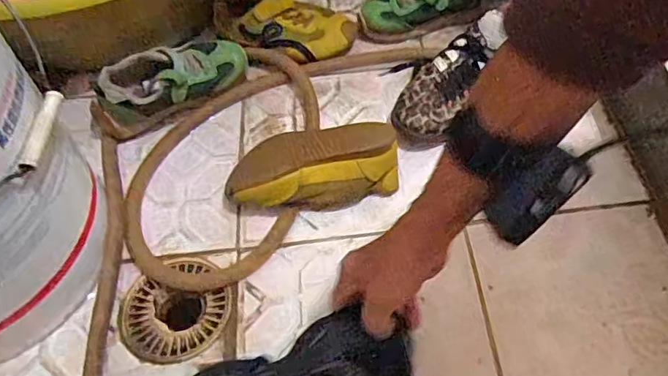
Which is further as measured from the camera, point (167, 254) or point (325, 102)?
point (325, 102)

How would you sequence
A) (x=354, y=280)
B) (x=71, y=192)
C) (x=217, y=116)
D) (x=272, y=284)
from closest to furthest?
(x=354, y=280) → (x=71, y=192) → (x=272, y=284) → (x=217, y=116)

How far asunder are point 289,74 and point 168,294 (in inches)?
12.61

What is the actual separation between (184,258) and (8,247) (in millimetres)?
175

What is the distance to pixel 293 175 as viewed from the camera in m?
0.595

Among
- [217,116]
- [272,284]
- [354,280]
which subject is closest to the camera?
[354,280]

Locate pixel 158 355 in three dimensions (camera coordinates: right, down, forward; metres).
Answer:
(-0.171, 0.163, 0.555)

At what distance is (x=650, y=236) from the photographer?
0.562 m

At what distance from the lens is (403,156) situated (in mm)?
656

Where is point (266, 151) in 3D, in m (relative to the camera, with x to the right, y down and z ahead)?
(-0.077, -0.043, 0.633)

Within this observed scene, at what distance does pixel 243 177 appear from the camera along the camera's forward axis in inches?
24.22

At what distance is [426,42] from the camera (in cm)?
76.2

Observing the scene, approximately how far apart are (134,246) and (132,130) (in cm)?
15.9

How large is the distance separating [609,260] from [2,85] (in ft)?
1.889

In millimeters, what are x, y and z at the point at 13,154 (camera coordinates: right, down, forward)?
(-248, -26, 442)

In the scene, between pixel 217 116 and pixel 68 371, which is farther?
pixel 217 116

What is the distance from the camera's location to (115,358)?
0.551 meters

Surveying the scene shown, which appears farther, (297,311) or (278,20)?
(278,20)

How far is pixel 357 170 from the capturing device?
0.601 meters

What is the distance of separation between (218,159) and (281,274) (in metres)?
0.174

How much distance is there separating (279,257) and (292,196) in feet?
0.221

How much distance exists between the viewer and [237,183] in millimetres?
615

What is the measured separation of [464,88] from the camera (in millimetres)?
645
